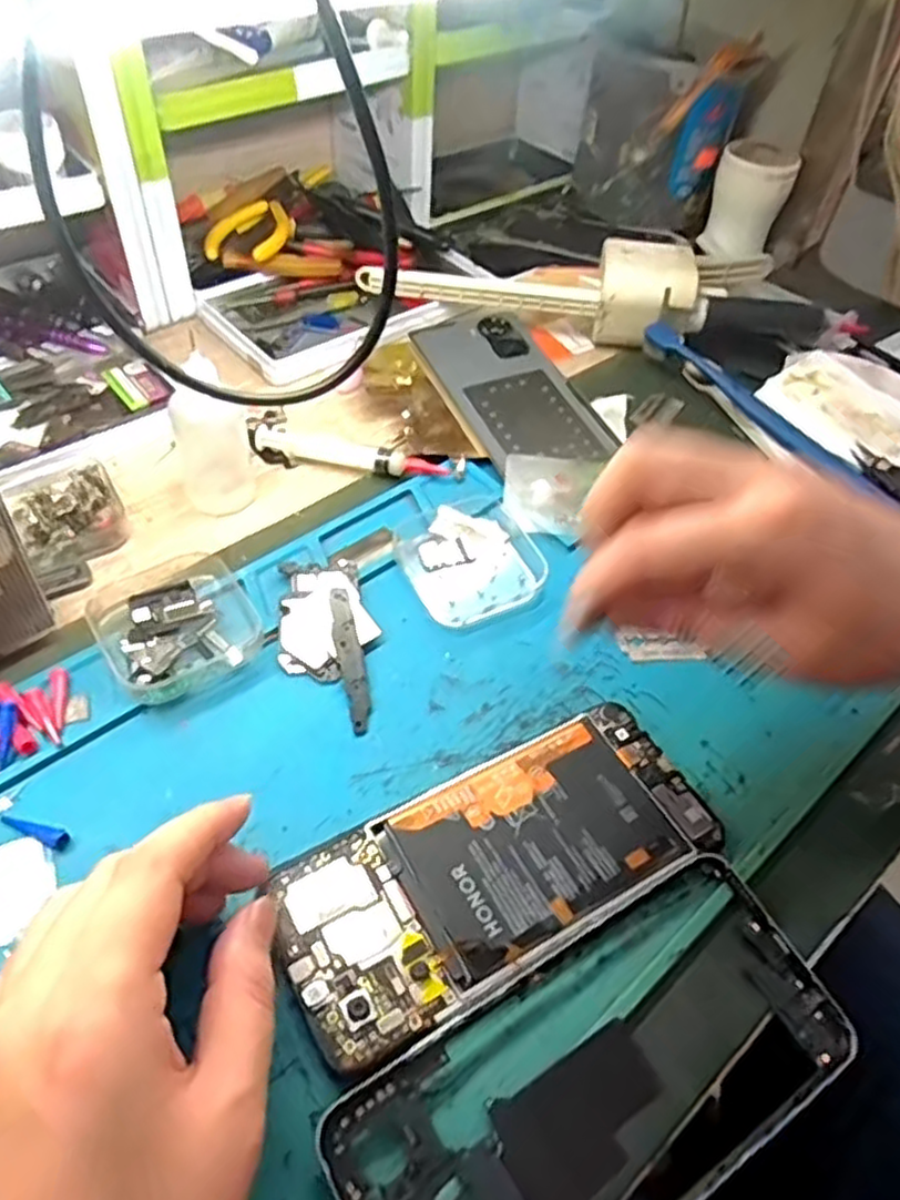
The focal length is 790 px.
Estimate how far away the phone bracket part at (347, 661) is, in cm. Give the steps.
Edge pixels: (336, 587), (363, 735)
Physical size across the view ≈ 6.6 cm
Size in the image = √((363 − 336)² + (735 − 587)²) = 150 px
Distance from the camera = focal length × physical size ÷ size in the image = 790 × 6.6 ÷ 150 = 34.8 cm
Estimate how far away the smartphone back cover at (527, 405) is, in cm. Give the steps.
Edge pixels: (471, 313), (595, 461)
Physical size across the view ≈ 12.0 cm
Size in the image = √((595 − 471)² + (461 − 313)²) = 193 px
Distance from the camera = focal length × physical size ÷ size in the image = 790 × 12.0 ÷ 193 = 49.1 cm
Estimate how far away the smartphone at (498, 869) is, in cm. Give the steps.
Edge pixels: (292, 991), (669, 761)
Physical size across the view ≈ 16.2 cm
Size in the image = √((669 − 292)² + (991 − 761)²) = 442 px
Distance from the camera = focal length × physical size ÷ size in the image = 790 × 16.2 ÷ 442 = 29.0 cm
